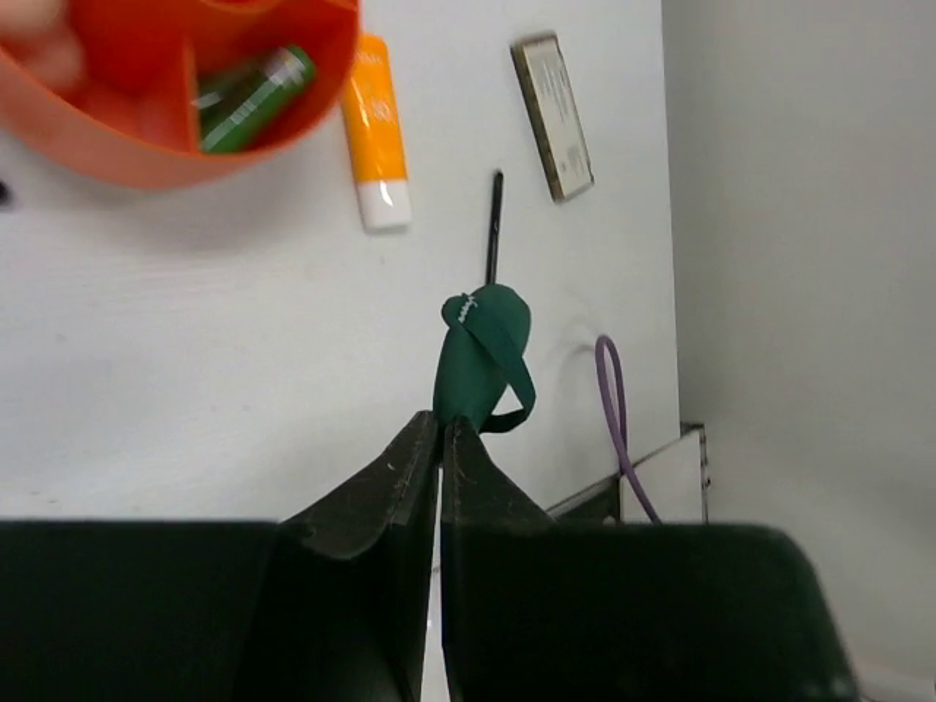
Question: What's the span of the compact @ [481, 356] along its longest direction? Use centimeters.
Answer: 4.2

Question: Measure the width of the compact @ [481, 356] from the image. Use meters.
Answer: 0.023

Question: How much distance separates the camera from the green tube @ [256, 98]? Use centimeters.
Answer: 24.7

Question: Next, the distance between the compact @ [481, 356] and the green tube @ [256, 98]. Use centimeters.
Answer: 17.4

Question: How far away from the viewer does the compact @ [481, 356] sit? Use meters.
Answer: 0.155

